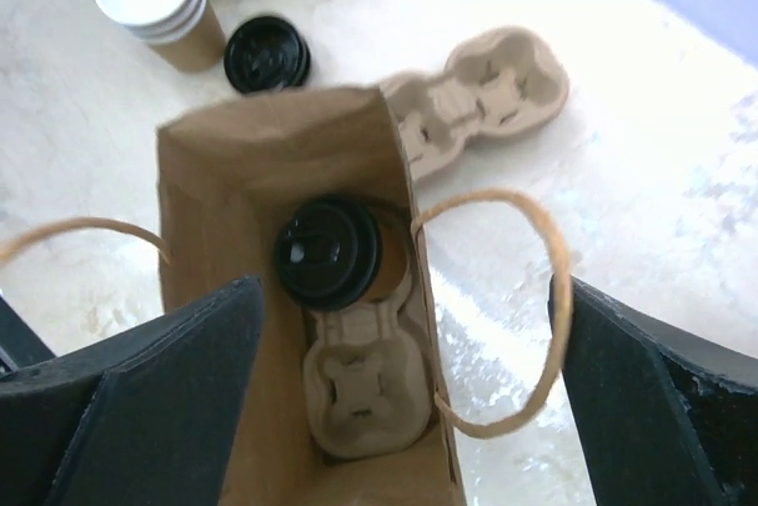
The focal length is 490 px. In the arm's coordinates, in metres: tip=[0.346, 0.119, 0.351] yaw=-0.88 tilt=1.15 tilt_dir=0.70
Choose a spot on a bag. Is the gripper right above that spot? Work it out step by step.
Bag: pixel (242, 160)
Going straight down, the gripper lands at: (413, 334)
Gap right in the picture ≈ -0.096 m
Gap up in the picture ≈ 0.087 m
Picture right, in the arm's axes = (cos(yaw), sin(yaw)) = (cos(-0.88), sin(-0.88)) = (0.637, -0.771)
Picture up, in the arm's axes = (-sin(yaw), cos(yaw)) = (0.771, 0.637)
Move = gap right * picture right + gap up * picture up = -0.096 * (0.637, -0.771) + 0.087 * (0.771, 0.637) = (0.006, 0.129) m
Goal = tip + move = (0.346, 0.119) + (0.006, 0.129) = (0.352, 0.248) m
Distance to move = sqrt(0.006^2 + 0.129^2) = 0.129 m
Lined up (within 0.02 m)? 0.129 >= 0.02, so no
